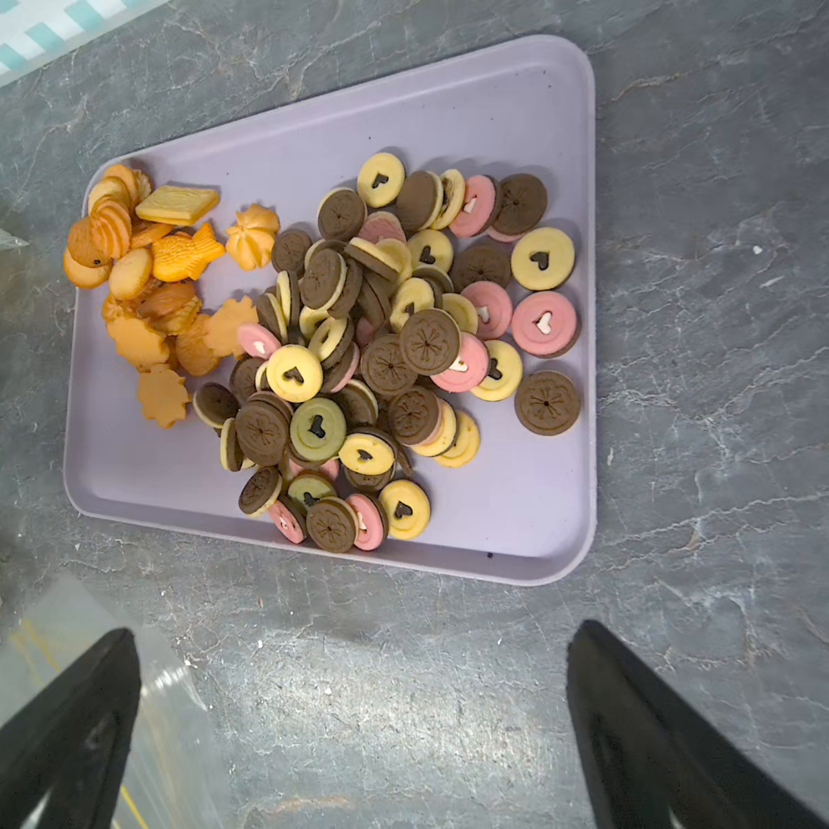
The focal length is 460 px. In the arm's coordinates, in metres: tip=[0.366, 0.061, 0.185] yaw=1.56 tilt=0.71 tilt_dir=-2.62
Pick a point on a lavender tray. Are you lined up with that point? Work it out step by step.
Lavender tray: at (521, 502)
Where the gripper would land if lowered vertically: (476, 544)
Offset right in the image ≈ 0.024 m
Offset up in the image ≈ 0.022 m
Image right, in the arm's axes = (cos(yaw), sin(yaw)) = (cos(1.56), sin(1.56)) = (0.011, 1.000)
Image up, in the arm's axes = (-sin(yaw), cos(yaw)) = (-1.000, 0.011)
Move = offset right × image right + offset up × image up = 0.024 × (0.011, 1.000) + 0.022 × (-1.000, 0.011) = (-0.022, 0.024) m
Goal = tip + move = (0.366, 0.061) + (-0.022, 0.024) = (0.344, 0.085) m
Distance to move = √((-0.022)² + 0.024²) = 0.033 m
Lined up (within 0.02 m)? 0.033 ≥ 0.02, so no
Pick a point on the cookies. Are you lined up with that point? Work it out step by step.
Cookies: at (340, 338)
Where the gripper would land if lowered vertically: (476, 544)
Offset right in the image ≈ -0.061 m
Offset up in the image ≈ 0.102 m
Image right, in the arm's axes = (cos(yaw), sin(yaw)) = (cos(1.56), sin(1.56)) = (0.011, 1.000)
Image up, in the arm's axes = (-sin(yaw), cos(yaw)) = (-1.000, 0.011)
Move = offset right × image right + offset up × image up = -0.061 × (0.011, 1.000) + 0.102 × (-1.000, 0.011) = (-0.103, -0.060) m
Goal = tip + move = (0.366, 0.061) + (-0.103, -0.060) = (0.263, 0.001) m
Distance to move = √((-0.103)² + (-0.060)²) = 0.119 m
Lined up (within 0.02 m)? 0.119 ≥ 0.02, so no
